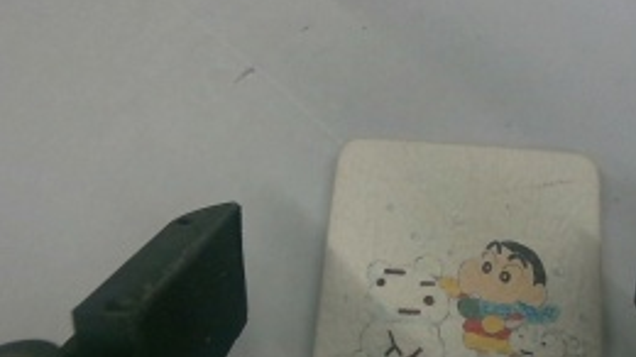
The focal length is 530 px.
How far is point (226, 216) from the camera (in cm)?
8.7
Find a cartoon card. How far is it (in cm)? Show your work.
Position in the image: (458, 316)
Endpoints: (322, 273), (598, 295)
Size in pixels = sqrt((598 - 322)^2 + (295 - 273)^2) = 277 px
True size: about 5.9 cm
Depth = focal length * true size / size in pixels = 530 * 5.9 / 277 = 11.3 cm
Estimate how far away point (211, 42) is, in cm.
13.5
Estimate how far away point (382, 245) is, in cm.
11.7
